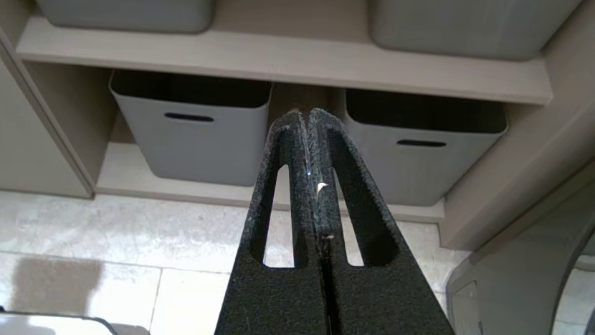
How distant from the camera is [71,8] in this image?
580 mm

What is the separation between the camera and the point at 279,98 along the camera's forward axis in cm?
106.7

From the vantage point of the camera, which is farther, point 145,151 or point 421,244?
point 421,244

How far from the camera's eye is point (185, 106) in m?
0.72

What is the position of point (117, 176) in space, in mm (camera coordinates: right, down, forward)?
(-380, 18, 964)

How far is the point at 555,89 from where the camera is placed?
2.079 ft

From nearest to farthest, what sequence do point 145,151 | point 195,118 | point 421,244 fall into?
point 195,118 < point 145,151 < point 421,244

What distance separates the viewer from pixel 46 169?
0.85 m

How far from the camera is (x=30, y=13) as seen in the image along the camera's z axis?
618 mm

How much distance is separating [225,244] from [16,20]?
0.56 m

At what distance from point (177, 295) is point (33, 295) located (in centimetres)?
27.2

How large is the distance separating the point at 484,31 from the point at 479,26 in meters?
0.01

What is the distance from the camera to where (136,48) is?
2.021 ft

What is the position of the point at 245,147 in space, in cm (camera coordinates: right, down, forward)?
(-9.4, -3.6, 82.5)

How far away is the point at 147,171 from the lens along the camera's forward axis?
3.207ft

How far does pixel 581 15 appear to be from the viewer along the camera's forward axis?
58.2 centimetres

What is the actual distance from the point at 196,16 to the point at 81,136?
39.4 cm

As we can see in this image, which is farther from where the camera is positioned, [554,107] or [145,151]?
[145,151]

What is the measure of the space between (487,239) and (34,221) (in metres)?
0.90

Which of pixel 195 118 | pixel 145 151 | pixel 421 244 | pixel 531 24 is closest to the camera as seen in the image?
pixel 531 24

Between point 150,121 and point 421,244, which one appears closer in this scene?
point 150,121

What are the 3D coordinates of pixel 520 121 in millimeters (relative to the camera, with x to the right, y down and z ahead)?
(332, -70, 719)

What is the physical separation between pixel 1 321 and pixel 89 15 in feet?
1.39
